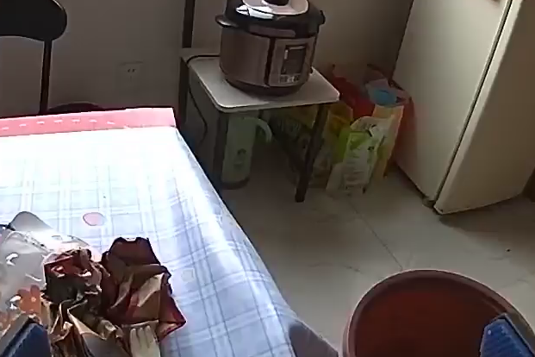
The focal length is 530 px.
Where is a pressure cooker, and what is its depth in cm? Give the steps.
Location: (270, 27)
Endpoints: (219, 25), (315, 50)
Size in pixels = √((315 − 219)² + (50 − 25)²) = 99 px
Actual size ≈ 27.4 cm
Depth = focal length × actual size / size in pixels = 530 × 27.4 / 99 = 146.7 cm
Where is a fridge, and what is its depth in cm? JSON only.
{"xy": [486, 69], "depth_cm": 151.6}
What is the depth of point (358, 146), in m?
1.77
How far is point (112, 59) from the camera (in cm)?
163.9
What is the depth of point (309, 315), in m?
1.45
